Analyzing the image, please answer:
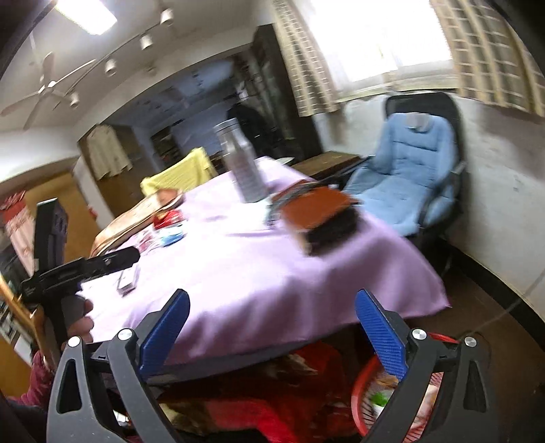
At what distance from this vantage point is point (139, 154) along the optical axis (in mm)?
2892

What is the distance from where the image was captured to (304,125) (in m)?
1.81

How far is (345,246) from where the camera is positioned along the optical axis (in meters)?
0.23

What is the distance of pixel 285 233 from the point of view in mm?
311

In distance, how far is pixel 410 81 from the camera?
619 millimetres

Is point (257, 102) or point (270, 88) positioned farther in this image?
point (257, 102)

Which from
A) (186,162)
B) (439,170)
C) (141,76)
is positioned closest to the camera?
(439,170)

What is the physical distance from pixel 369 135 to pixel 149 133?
5213mm

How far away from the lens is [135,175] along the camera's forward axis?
2.52 metres

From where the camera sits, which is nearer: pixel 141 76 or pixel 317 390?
pixel 317 390

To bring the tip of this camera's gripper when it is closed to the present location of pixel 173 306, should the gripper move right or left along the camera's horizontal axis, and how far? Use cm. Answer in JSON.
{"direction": "left", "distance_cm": 5.1}

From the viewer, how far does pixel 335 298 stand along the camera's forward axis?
0.23 meters

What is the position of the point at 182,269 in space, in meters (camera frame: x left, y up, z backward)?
(0.166, -0.067, -0.354)

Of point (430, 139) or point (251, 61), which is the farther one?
point (251, 61)

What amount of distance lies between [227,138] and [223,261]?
294mm

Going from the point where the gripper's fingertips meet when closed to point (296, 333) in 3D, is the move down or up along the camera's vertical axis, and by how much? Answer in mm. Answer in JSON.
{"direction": "down", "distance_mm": 85}

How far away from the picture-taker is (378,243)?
222mm

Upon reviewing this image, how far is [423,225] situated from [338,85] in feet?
4.06

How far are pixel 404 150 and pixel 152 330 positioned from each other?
1.06 m

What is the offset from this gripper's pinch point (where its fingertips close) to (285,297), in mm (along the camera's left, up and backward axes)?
(-11, -34, -90)

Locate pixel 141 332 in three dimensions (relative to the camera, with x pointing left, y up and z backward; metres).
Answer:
(0.058, -0.043, -0.070)

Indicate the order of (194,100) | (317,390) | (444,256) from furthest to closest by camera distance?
1. (194,100)
2. (444,256)
3. (317,390)

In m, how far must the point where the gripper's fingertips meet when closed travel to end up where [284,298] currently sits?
0.10

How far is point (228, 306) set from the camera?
0.23 m

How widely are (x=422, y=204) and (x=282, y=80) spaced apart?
170.6 centimetres

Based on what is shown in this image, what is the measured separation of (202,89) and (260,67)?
2.75 m

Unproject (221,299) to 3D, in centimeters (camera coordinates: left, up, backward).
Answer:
(6.4, -8.2, -24.0)
